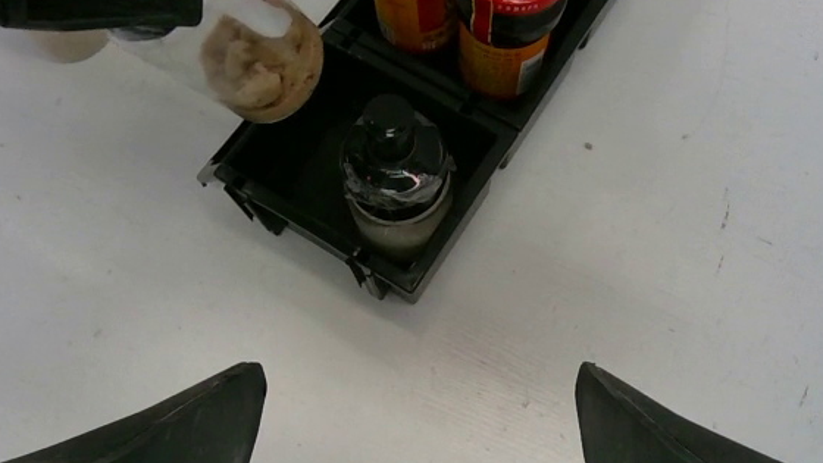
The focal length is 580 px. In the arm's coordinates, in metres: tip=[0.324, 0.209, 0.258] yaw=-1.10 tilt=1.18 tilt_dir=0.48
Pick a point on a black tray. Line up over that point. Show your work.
Black tray: pixel (277, 168)
Where the gripper would land: (440, 446)
Gap right in the picture ≈ -0.123 m
Gap up in the picture ≈ 0.199 m
Picture right, in the arm's axes = (cos(yaw), sin(yaw)) = (cos(-1.10), sin(-1.10)) = (0.454, -0.891)
Picture up, in the arm's axes = (-sin(yaw), cos(yaw)) = (0.891, 0.454)
Move = gap right * picture right + gap up * picture up = -0.123 * (0.454, -0.891) + 0.199 * (0.891, 0.454) = (0.121, 0.200) m
Goal = tip + move = (0.324, 0.209) + (0.121, 0.200) = (0.445, 0.409) m
Distance to move = sqrt(0.121^2 + 0.200^2) = 0.234 m
Already lined up (within 0.02 m)? 0.234 >= 0.02, so no
